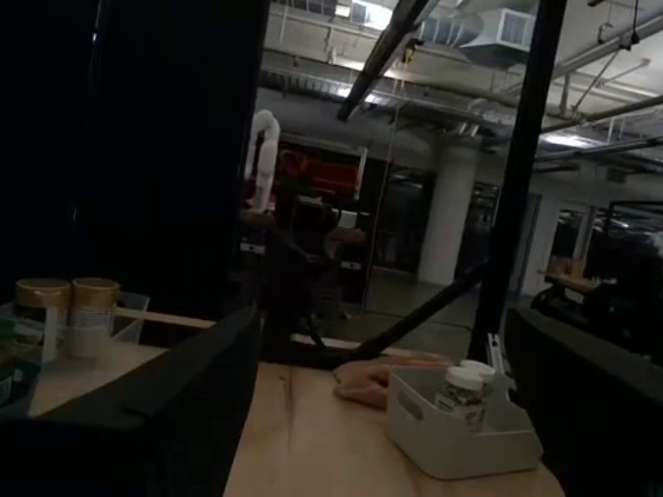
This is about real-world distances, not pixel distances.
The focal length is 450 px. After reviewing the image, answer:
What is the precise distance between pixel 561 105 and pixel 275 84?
10.687ft

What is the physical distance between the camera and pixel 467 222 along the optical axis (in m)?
5.234

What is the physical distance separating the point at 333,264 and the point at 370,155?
15.635ft

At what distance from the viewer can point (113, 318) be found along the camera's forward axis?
25.31 inches

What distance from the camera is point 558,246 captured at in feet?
16.679

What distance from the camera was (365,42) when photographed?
4.602 metres

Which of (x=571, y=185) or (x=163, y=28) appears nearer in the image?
(x=163, y=28)

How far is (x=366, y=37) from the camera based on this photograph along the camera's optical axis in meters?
4.484

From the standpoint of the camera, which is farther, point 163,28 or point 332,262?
point 163,28

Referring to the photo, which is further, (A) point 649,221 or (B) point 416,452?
(A) point 649,221

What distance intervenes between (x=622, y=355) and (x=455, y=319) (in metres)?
4.830

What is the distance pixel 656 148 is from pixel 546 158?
3.973 ft

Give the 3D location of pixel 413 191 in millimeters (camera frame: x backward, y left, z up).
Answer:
(-5255, -973, 675)

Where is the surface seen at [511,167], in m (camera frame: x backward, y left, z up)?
(-0.768, -0.315, 0.141)

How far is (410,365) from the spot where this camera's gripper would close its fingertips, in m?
0.676

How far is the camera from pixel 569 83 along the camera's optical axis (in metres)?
4.792

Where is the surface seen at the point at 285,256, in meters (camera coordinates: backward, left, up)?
(-0.592, 0.060, -0.010)

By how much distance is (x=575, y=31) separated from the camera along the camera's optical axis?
3.773 meters

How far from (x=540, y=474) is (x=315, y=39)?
4.769 metres

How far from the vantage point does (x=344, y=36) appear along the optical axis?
15.169ft

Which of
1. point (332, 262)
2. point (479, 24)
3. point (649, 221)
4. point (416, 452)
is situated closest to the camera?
point (416, 452)

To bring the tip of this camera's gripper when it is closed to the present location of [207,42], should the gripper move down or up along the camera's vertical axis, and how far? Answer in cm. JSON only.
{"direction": "up", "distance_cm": 68.4}

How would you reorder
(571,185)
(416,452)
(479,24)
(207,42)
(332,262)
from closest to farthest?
(416,452) < (332,262) < (207,42) < (479,24) < (571,185)

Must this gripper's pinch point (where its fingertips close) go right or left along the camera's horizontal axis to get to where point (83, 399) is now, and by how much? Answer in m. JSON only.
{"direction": "left", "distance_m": 0.049}

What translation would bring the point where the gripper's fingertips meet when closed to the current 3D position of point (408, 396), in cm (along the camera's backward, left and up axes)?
(-42.6, -7.9, -15.9)

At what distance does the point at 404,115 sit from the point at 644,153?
2.786 m

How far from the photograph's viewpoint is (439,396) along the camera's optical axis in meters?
0.532
